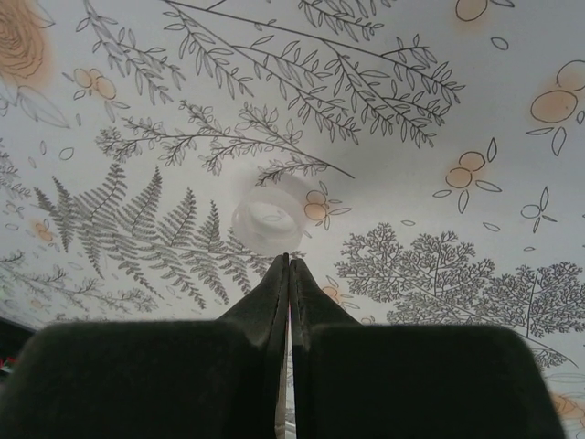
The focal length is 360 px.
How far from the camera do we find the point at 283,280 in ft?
0.372

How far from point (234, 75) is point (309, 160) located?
44 mm

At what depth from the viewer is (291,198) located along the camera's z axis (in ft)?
0.537

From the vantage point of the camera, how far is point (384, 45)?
4.66 inches

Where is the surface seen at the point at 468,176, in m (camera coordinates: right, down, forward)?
(0.067, -0.016, 0.138)

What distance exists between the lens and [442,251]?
6.36 inches

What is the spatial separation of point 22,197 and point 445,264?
23.7cm

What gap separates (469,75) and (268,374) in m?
0.114

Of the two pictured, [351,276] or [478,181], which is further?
[351,276]

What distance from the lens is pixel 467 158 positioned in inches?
5.27

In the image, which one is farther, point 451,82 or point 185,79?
point 185,79

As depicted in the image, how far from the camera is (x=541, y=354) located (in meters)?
0.184

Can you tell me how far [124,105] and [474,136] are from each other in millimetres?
143

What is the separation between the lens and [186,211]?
0.185m

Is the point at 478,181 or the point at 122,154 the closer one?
the point at 478,181

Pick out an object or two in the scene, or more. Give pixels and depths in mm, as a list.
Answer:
- small round whitish bottle cap (267, 220): 175 mm
- bench (457, 91): 121 mm

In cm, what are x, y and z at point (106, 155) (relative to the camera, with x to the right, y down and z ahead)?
(-9.2, -3.1, 17.6)

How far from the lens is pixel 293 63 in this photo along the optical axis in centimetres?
12.9
